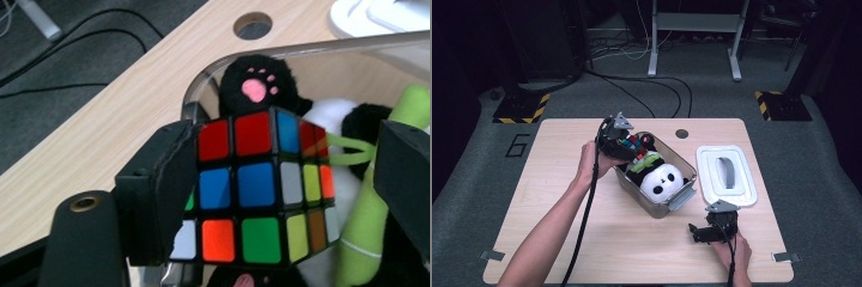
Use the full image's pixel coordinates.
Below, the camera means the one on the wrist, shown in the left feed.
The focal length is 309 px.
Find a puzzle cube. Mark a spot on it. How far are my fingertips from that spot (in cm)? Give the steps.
Where the fingertips would meet: pixel (287, 147), depth ≈ 11.4 cm
Puzzle cube: pixel (259, 186), depth ≈ 11.2 cm
Forward = object depth - fingertip depth = 11.2 - 11.4 = -0.2 cm
Right of the fingertips ≈ -1.0 cm
Down from the fingertips ≈ 1.4 cm
Total distance = √(forward² + right² + down²) = √((-0.2)² + (-1.0)² + 1.4²) = 1.7 cm
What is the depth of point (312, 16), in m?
0.377
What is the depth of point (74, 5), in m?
1.551
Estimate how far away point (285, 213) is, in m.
0.107
